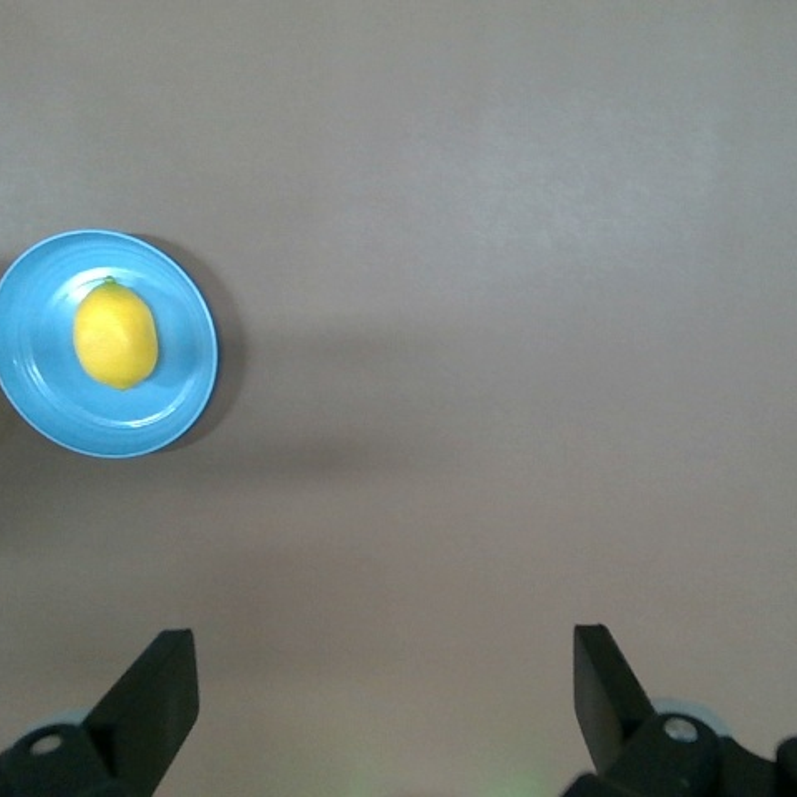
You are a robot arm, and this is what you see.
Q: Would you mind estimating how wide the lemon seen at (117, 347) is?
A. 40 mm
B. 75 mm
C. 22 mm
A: B.
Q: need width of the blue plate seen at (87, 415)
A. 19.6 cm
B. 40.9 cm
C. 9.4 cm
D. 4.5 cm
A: A.
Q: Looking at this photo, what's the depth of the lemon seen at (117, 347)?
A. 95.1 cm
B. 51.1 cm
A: B.
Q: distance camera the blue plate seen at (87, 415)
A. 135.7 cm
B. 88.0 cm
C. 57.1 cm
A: C.
